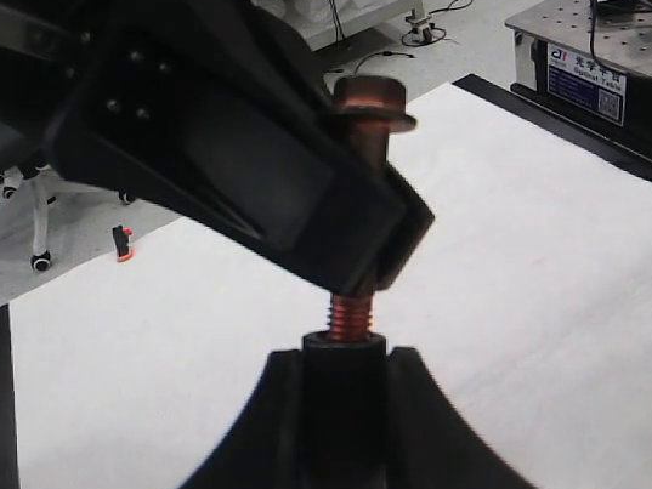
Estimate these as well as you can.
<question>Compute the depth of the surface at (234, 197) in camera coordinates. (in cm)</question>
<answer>~12.3 centimetres</answer>
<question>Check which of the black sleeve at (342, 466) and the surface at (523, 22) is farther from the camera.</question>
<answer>the surface at (523, 22)</answer>
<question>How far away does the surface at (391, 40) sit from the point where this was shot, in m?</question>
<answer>~2.576 metres</answer>
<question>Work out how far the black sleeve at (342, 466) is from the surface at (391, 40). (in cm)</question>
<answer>~265.4 centimetres</answer>
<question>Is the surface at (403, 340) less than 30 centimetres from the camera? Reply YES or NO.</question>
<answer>NO</answer>
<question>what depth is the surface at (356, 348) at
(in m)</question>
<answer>~0.107 metres</answer>
